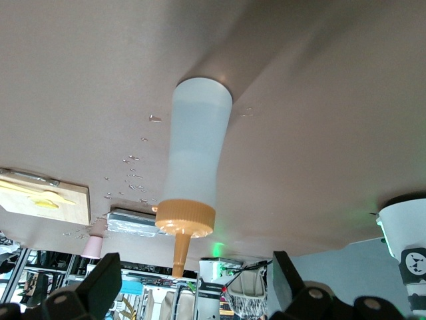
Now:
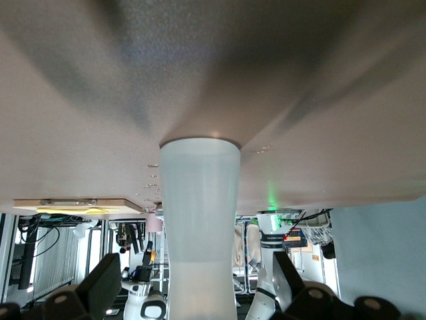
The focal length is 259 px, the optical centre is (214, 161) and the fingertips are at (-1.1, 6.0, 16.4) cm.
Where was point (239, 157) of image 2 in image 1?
[229, 114]
